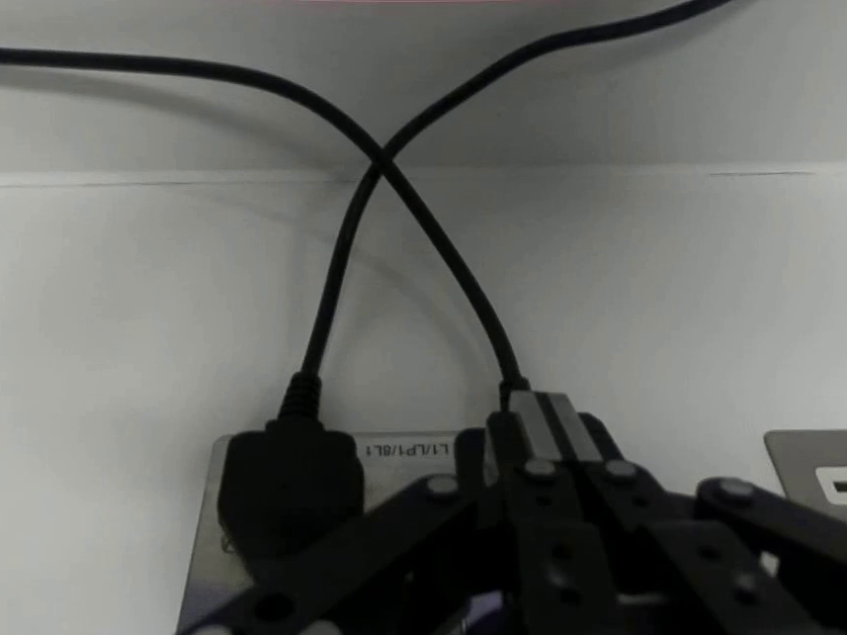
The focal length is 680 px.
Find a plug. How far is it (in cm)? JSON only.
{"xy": [293, 478], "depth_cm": 21.9}
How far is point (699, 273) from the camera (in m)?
0.31
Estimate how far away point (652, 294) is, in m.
0.30
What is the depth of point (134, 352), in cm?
28.5
